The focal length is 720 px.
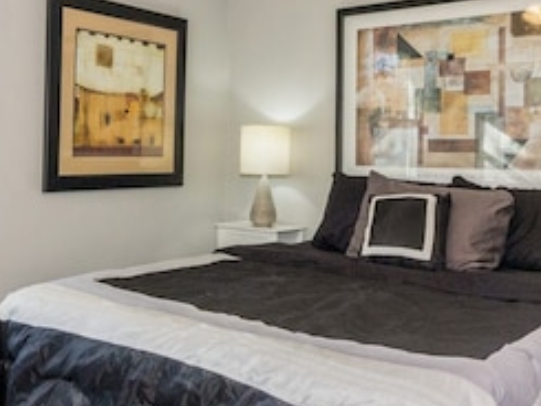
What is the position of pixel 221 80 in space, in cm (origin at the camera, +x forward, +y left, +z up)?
(445, 31, 77)

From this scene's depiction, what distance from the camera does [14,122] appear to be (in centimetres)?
329

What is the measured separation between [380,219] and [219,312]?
3.84ft

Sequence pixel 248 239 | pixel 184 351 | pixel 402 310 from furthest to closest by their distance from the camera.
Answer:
1. pixel 248 239
2. pixel 402 310
3. pixel 184 351

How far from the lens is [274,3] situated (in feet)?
14.0

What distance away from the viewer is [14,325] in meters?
2.19

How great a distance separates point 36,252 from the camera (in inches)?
135

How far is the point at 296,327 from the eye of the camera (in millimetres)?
1953

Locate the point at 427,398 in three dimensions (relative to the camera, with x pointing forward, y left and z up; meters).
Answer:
(1.47, -0.31, -0.39)

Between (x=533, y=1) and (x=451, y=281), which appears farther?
(x=533, y=1)

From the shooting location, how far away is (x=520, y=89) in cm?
340

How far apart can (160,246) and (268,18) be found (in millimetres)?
1501

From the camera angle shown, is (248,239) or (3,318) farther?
(248,239)

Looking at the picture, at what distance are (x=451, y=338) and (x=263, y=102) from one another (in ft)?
8.74

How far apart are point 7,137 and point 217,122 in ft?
4.88

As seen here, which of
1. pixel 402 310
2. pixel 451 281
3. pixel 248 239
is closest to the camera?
pixel 402 310

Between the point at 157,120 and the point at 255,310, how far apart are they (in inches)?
83.5

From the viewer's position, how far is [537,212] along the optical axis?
9.87 feet

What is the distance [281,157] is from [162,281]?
1.65m

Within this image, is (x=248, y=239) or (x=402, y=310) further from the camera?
(x=248, y=239)

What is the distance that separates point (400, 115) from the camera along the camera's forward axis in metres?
3.77

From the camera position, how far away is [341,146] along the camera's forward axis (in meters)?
3.99

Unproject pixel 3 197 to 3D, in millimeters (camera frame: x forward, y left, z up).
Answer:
(3272, 1237, 27)
